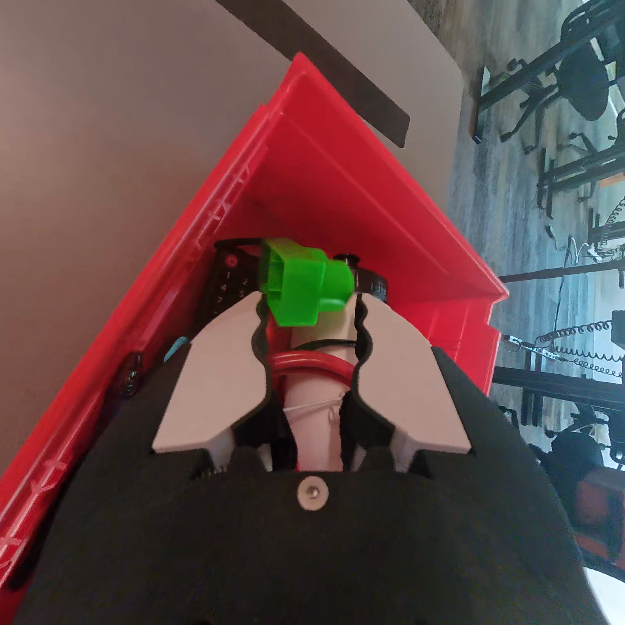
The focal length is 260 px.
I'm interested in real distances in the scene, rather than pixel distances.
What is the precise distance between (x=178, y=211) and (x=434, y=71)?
0.385 metres

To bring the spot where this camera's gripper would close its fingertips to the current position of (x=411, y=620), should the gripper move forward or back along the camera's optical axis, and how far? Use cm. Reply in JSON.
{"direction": "back", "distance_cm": 10.8}

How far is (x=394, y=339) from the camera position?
95mm

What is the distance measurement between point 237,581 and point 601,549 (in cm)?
180.2

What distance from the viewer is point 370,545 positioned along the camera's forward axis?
43mm

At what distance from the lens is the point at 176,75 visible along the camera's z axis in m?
0.183

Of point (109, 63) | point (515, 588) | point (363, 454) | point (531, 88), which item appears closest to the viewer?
point (515, 588)

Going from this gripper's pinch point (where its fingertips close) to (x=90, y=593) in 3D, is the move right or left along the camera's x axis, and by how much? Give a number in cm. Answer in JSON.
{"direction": "left", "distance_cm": 3.2}

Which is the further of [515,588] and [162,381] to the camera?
[162,381]

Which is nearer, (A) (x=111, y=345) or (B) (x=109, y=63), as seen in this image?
(A) (x=111, y=345)

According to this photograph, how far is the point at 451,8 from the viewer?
1667 millimetres

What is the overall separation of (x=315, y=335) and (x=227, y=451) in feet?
0.321

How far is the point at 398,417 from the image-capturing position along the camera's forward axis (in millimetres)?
68

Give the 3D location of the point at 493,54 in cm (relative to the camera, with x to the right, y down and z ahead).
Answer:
(133.2, -190.0, 193.1)

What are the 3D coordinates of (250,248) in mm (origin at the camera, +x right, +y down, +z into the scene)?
(-45, -46, 191)

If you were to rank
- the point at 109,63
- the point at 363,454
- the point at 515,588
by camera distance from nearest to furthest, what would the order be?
the point at 515,588, the point at 363,454, the point at 109,63

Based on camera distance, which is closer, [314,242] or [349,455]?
[349,455]

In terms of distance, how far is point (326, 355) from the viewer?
0.144 metres

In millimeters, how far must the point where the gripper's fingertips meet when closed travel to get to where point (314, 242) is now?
100

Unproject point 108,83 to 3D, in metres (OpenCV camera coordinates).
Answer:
(-0.127, -0.143, 0.163)

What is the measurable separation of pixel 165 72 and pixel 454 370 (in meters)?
0.253

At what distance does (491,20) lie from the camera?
1930mm

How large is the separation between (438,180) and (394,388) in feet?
1.160

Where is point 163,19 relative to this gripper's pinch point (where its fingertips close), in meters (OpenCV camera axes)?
(-0.102, -0.193, 0.036)

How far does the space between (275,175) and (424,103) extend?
281 mm

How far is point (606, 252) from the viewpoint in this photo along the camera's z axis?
275.6 centimetres

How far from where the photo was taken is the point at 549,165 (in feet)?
7.777
